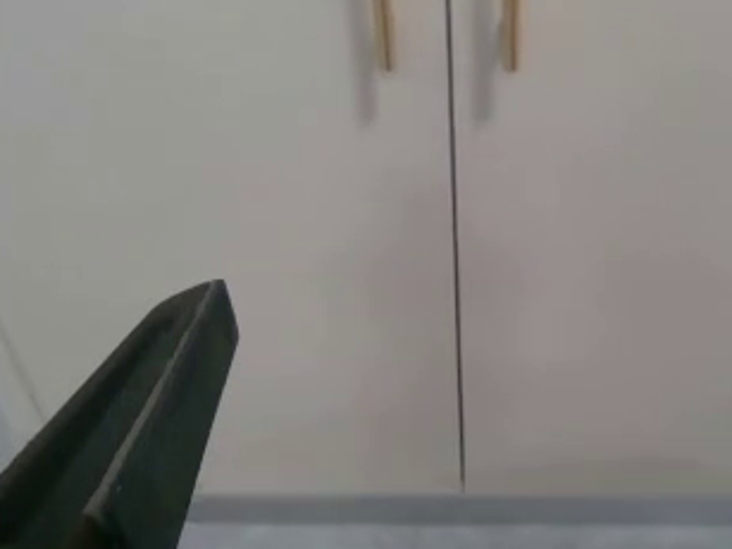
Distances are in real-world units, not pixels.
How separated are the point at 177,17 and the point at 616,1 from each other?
0.28m

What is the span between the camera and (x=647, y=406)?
70.2cm

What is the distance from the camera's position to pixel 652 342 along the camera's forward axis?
2.145 feet

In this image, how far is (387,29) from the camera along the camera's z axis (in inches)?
20.24

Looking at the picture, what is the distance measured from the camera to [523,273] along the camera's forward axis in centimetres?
62.5

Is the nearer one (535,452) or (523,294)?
(523,294)

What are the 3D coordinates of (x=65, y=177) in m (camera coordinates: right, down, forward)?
(-0.223, -0.071, 0.613)

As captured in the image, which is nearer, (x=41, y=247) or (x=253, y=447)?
(x=41, y=247)

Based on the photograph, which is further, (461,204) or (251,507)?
(251,507)

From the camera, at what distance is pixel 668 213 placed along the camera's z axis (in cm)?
57.6

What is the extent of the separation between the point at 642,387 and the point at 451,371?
0.18 m

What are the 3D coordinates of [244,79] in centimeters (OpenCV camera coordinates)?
(-8.2, -13.2, 55.3)

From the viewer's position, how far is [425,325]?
2.188ft

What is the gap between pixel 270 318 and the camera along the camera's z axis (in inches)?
26.63

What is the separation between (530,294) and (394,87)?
8.18 inches

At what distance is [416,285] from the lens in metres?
0.64

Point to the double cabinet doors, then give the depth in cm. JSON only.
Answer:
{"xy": [664, 208], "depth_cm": 57.6}

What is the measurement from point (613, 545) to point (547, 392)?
0.934 feet
